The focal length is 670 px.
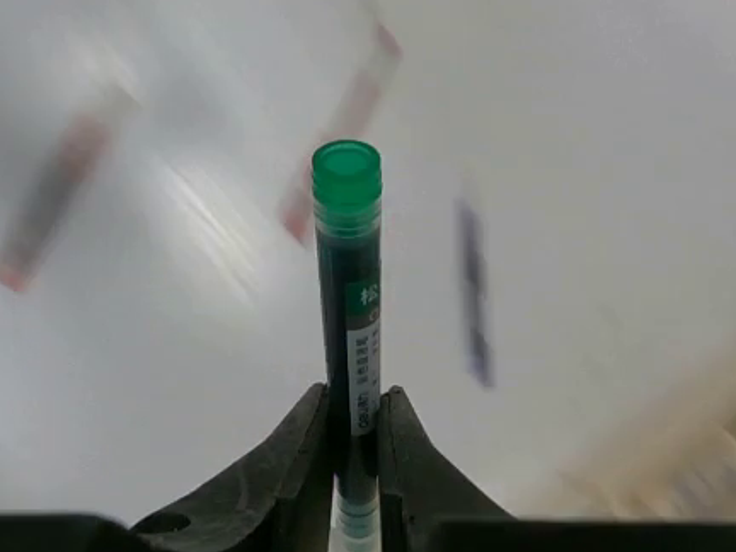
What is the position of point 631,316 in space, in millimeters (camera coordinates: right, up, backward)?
(178, -27, -446)

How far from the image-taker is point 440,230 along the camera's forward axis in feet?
1.416

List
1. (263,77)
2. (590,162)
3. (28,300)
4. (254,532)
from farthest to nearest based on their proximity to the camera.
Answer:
(590,162)
(263,77)
(28,300)
(254,532)

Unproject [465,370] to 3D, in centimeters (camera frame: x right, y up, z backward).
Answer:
(6.3, -6.1, -42.5)

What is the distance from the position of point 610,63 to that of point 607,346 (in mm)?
193

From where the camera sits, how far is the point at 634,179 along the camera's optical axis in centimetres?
45.5

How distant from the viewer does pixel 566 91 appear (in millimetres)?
454

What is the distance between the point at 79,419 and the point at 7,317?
7.2 centimetres

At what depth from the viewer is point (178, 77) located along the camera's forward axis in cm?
41.6

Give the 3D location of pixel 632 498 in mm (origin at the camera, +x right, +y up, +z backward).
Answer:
(175, -147, -428)

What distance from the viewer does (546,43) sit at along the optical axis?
0.454 meters

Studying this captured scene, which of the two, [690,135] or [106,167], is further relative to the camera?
[690,135]

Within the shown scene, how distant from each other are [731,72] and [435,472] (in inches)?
19.17

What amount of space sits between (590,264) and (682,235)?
72 mm

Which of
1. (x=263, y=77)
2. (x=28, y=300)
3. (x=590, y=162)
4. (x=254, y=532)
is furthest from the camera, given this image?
(x=590, y=162)

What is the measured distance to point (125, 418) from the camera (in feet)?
1.288

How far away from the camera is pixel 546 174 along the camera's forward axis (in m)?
0.446

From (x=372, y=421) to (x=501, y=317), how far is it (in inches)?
12.43

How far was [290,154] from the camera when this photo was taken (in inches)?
16.61

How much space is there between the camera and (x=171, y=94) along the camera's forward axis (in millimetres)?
414

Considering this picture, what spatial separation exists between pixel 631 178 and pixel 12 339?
1.327ft

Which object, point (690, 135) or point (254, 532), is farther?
point (690, 135)

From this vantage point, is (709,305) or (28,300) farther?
(709,305)
